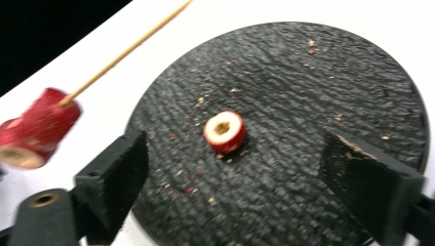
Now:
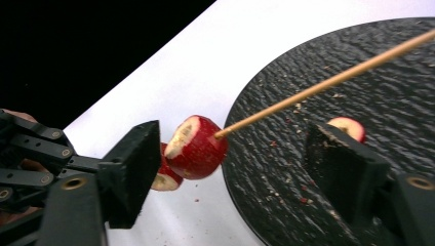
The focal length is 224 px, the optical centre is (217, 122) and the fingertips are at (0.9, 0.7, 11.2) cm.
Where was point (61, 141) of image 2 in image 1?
out of view
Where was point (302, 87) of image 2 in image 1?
[206, 82]
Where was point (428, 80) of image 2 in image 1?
[302, 77]
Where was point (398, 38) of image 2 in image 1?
[286, 39]
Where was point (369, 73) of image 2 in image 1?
[262, 69]
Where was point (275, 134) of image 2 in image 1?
[176, 128]
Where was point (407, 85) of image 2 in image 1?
[287, 82]
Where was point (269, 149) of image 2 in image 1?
[169, 142]
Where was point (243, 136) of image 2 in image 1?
[147, 130]
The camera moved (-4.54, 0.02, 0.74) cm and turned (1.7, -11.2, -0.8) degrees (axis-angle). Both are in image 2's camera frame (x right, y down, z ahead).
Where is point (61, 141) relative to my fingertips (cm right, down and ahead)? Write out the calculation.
Same point in image 1: out of view, so can't triangulate
Estimated depth ≈ 18.6 cm
Right of the camera = (x - centre x) * depth / focal length = (61 - 217) * 18.6 / 224 = -13.0 cm
Down from the camera = (y - centre y) * depth / focal length = (141 - 122) * 18.6 / 224 = 1.6 cm
Offset = (right, down, depth) - fingertips = (-13.0, 1.6, 18.6) - (0.9, 0.7, 11.2) = (-13.9, 0.9, 7.4) cm
Between the fingers? no
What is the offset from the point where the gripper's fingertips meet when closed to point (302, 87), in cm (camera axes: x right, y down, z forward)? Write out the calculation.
Same point in image 1: (206, 82)
Lens distortion: small
With the camera's turn undone = (206, 82) rotated by (-1.7, 11.2, 0.8) degrees = (251, 89)
Shift in x = 251 - 302 = -51 px
Pixels from centre = 251 - 217 = 34 px
Depth = (focal length * move right - pixels from centre * move ahead) / shift = (224 * (-4.54) - 34 * 0.74) / (-51) = (-1016.96 - 25.16) / (-51) = -1042.12 / (-51) = 20.4 cm
Right of the camera = (x - centre x) * depth / focal length = (302 - 217) * 20.4 / 224 = 7.7 cm
Down from the camera = (y - centre y) * depth / focal length = (87 - 122) * 20.4 / 224 = -3.2 cm
Offset = (right, down, depth) - fingertips = (7.7, -3.2, 20.4) - (0.9, 0.7, 11.2) = (6.8, -3.9, 9.2) cm
Between the fingers? no
